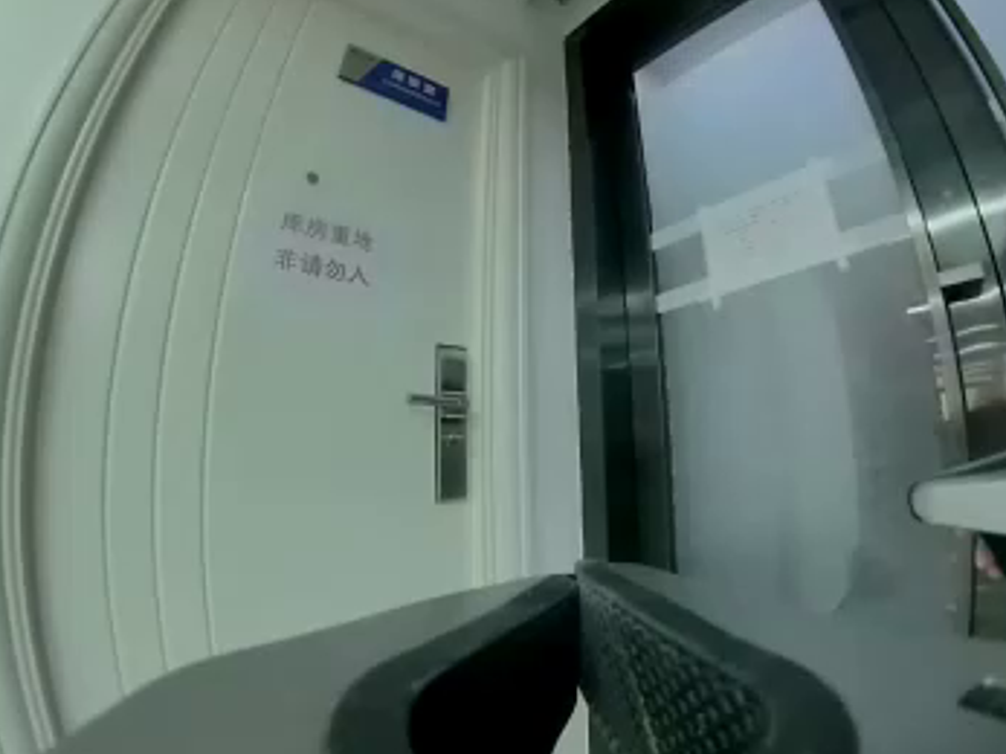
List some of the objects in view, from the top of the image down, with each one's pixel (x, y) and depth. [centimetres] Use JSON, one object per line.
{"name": "white paper sign", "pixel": [784, 227], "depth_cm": 92.5}
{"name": "white paper sign", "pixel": [314, 250], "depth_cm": 77.1}

